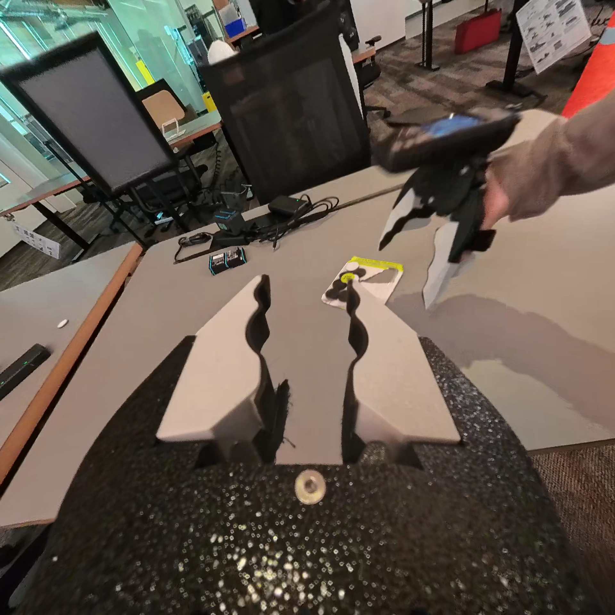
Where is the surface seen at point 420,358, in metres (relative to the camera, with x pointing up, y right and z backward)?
(-0.017, 0.037, -0.084)

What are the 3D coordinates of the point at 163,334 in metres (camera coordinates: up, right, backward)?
(-0.059, -0.318, -0.568)

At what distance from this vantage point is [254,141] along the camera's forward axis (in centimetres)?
84.8

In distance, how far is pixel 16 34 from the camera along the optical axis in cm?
390.8

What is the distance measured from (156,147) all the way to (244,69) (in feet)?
1.151

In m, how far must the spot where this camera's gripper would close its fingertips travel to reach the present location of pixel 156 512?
0.121

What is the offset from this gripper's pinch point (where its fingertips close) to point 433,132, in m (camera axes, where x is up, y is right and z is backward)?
(0.128, 0.103, -0.060)

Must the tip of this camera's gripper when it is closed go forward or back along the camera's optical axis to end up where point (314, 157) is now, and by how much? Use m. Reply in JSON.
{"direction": "forward", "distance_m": 0.762}

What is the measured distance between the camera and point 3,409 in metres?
0.531

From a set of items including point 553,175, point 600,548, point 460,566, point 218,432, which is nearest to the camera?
point 460,566

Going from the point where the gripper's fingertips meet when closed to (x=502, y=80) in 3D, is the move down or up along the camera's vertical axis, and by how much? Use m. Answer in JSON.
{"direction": "up", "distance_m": 2.164}

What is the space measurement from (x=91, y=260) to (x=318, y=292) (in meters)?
0.912

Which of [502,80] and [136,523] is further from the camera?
[502,80]

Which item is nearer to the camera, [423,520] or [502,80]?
[423,520]

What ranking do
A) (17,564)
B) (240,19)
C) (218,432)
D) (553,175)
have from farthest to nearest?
1. (240,19)
2. (17,564)
3. (553,175)
4. (218,432)

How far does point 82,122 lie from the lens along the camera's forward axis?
2.257 feet

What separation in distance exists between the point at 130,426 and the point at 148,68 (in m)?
6.754

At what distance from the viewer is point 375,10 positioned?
4918 millimetres

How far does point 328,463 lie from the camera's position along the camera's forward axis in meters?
0.310

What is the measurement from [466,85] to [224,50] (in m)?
2.407

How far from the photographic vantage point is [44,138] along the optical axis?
1.971m

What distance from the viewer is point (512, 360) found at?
318 mm

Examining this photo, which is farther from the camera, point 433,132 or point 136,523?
point 433,132

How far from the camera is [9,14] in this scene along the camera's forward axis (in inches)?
148.37

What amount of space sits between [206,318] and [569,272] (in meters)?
0.624

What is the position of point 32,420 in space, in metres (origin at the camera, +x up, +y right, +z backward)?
(-0.222, -0.543, -0.510)

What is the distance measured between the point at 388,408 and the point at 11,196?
728.2cm
